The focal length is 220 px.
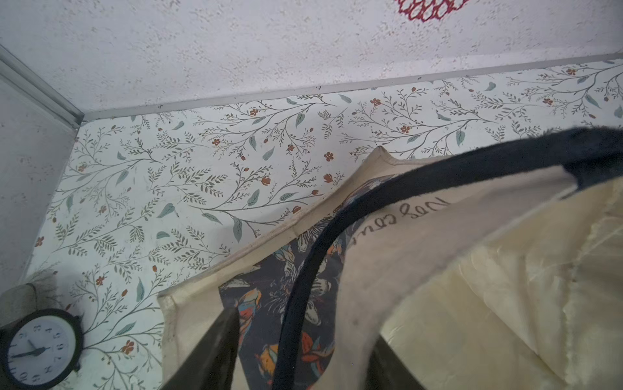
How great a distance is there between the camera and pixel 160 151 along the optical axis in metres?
0.412

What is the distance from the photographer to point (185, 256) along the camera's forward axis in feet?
1.100

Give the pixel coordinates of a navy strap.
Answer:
[438, 169]

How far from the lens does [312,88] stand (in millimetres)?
445

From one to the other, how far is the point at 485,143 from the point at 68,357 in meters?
0.676

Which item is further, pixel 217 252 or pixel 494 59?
pixel 494 59

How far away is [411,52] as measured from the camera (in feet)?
1.387

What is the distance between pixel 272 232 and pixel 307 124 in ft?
0.667

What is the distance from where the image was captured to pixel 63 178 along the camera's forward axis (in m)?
0.406

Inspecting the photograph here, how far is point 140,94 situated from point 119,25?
133 millimetres

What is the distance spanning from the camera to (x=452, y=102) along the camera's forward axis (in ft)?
1.327

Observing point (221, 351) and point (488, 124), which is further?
point (488, 124)

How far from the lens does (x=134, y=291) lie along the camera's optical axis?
12.63 inches

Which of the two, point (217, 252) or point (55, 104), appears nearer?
point (217, 252)

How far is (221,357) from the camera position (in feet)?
0.235

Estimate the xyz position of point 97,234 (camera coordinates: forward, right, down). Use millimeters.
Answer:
(358, -327, 64)

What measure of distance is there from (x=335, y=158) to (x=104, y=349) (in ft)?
1.390

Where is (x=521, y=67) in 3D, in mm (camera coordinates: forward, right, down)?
(423, 438, -228)
